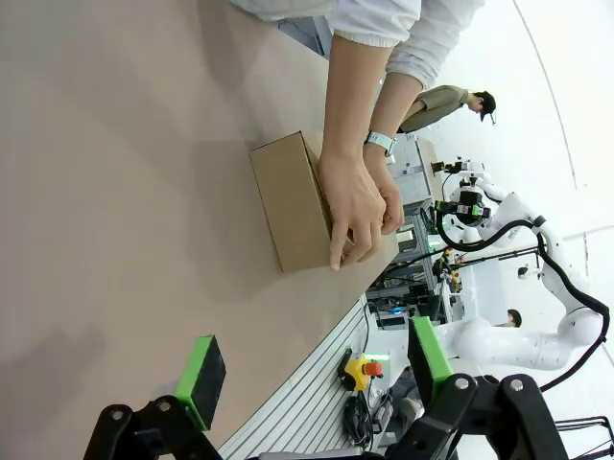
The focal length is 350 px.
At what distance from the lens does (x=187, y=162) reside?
0.362 meters

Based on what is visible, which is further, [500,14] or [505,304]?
[500,14]

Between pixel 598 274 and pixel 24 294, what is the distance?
497.5cm

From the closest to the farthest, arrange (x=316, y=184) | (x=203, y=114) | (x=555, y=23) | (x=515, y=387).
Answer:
(x=515, y=387) → (x=203, y=114) → (x=316, y=184) → (x=555, y=23)

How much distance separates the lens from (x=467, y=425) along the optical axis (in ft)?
0.293

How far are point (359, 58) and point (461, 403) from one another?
1.290 ft

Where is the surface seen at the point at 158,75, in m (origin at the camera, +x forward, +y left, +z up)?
(0.337, 0.166, 0.179)

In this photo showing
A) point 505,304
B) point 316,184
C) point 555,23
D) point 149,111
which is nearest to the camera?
point 149,111

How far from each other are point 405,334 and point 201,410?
95.9cm

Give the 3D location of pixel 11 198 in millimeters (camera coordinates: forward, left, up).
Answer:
(186, 215, 26)

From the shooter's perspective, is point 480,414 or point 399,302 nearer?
point 480,414

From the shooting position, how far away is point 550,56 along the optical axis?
3079mm

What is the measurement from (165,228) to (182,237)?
0.94 inches

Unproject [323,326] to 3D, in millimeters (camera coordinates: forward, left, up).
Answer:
(566, -28, -152)

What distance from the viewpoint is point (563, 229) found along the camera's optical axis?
135.80 inches

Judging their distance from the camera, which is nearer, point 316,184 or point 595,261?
point 316,184

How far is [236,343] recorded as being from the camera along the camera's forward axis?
1.243 ft

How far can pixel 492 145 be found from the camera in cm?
368.2

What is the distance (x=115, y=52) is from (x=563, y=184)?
178.21 inches

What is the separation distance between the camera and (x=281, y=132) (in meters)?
0.564

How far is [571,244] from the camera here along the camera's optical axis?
11.241ft

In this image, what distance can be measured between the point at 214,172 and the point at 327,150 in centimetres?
14.0

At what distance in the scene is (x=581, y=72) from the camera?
2.927 m
